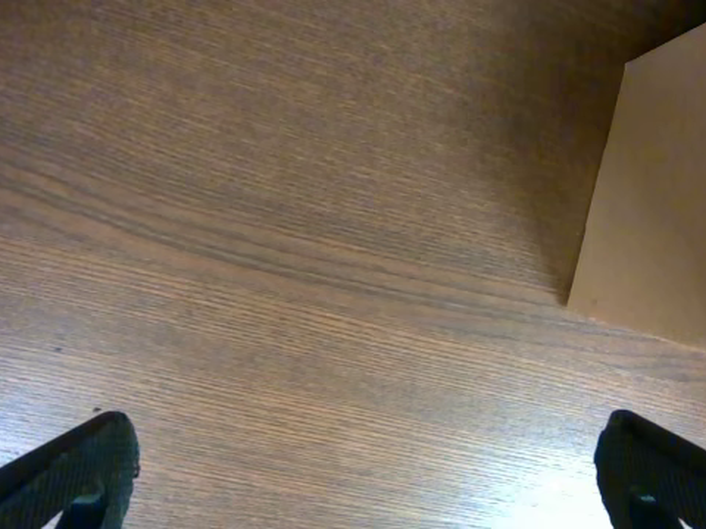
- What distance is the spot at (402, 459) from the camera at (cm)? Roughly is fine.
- 25 cm
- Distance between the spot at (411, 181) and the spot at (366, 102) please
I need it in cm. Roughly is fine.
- 4 cm
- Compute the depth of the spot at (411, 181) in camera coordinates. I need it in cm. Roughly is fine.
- 24 cm
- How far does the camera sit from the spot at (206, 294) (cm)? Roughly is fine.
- 23 cm
